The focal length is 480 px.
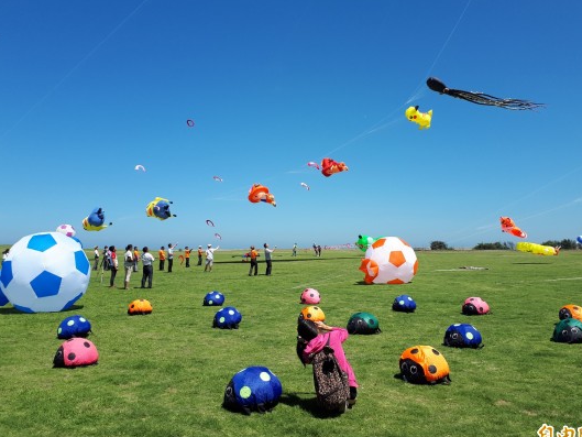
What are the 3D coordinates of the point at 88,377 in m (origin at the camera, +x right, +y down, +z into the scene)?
(-3.85, 3.02, 9.26)

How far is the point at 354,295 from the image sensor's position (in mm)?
21045

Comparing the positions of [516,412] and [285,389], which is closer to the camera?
[516,412]

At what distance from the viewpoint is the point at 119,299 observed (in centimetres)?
2069

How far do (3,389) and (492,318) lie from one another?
13.0 meters

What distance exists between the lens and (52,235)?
17.0 m

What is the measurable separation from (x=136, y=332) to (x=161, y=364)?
3815 mm

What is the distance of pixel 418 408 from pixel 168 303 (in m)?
13.9

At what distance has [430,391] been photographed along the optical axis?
8.07 meters

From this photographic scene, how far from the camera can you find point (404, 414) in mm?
7001

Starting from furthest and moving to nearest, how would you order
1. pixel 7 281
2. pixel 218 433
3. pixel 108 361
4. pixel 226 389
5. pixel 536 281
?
1. pixel 536 281
2. pixel 7 281
3. pixel 108 361
4. pixel 226 389
5. pixel 218 433

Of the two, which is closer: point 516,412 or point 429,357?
point 516,412

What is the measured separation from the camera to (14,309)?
18142mm

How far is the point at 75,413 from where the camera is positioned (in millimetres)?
7296

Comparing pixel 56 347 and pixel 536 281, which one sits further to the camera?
pixel 536 281

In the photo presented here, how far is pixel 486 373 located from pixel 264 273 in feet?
85.9

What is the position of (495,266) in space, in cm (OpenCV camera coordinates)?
(1774, 421, 4091)

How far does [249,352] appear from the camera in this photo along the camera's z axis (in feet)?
35.6

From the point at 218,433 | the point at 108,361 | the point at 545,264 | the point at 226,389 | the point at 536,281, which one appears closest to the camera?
the point at 218,433

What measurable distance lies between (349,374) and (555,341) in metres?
6.99

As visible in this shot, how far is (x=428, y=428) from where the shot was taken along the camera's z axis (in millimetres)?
6458

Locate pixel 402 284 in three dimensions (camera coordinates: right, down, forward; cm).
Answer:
(600, 357, 2565)

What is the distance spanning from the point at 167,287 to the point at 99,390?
56.7 ft
